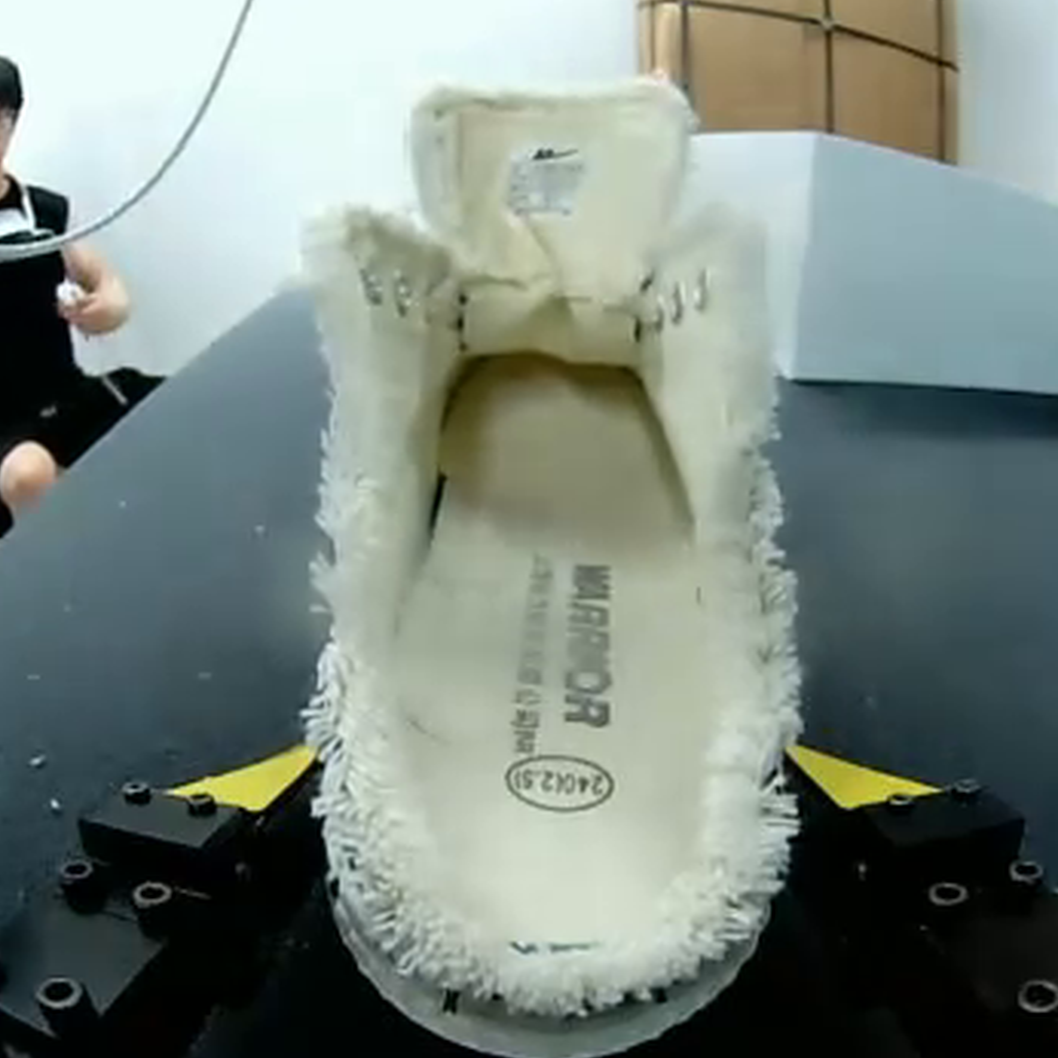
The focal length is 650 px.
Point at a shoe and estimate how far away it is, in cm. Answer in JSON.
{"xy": [558, 704], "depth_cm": 11.5}
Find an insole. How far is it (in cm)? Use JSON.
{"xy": [548, 637], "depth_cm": 12.9}
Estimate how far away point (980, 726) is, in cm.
13.1
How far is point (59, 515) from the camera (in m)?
0.213
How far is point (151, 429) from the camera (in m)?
0.287
